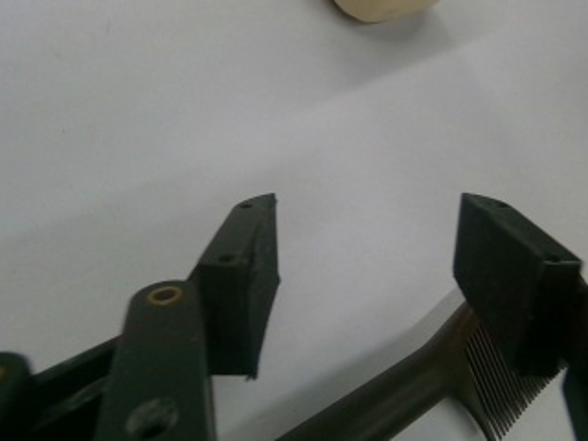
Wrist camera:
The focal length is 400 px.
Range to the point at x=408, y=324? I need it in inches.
about 6.3in
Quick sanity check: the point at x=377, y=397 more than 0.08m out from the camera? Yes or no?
yes
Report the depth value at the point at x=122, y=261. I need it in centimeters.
about 13.4cm
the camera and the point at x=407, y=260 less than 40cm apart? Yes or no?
yes
